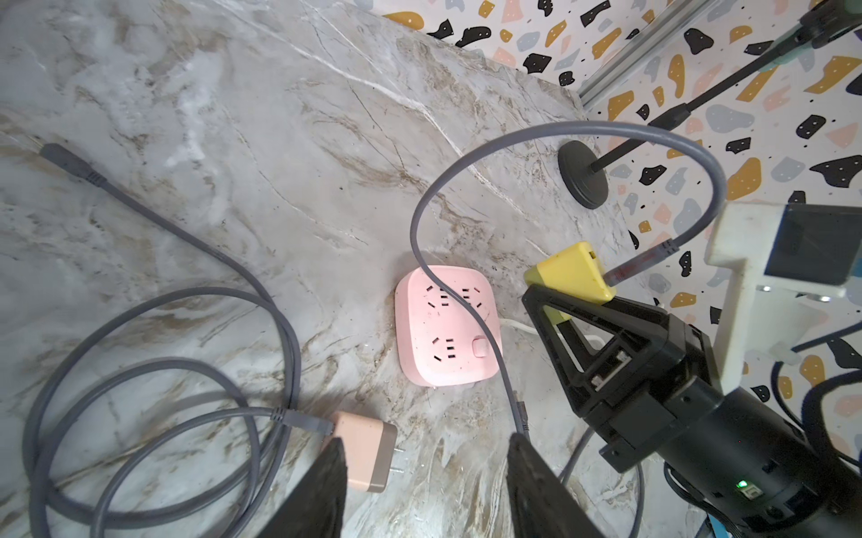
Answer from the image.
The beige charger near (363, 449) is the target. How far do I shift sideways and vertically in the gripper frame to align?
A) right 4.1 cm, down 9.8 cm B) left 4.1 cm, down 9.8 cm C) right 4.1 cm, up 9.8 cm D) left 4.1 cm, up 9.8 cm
B
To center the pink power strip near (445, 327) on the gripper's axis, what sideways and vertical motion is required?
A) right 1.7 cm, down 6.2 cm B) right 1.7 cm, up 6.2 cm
A
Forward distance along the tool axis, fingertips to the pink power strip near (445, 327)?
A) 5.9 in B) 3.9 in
A
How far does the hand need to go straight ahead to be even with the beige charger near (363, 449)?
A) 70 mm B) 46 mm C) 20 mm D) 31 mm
A
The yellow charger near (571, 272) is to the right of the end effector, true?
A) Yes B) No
A
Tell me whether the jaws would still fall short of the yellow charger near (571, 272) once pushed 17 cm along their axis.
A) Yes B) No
B
